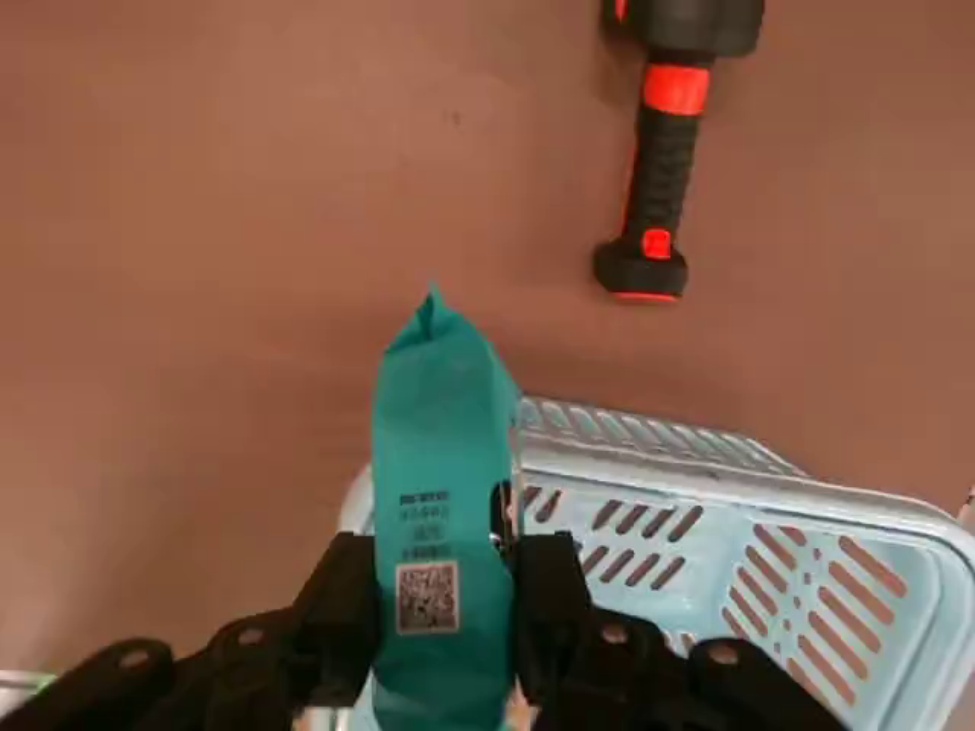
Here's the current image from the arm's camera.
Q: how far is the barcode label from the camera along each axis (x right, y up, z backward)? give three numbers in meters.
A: (-0.012, -0.044, -0.113)
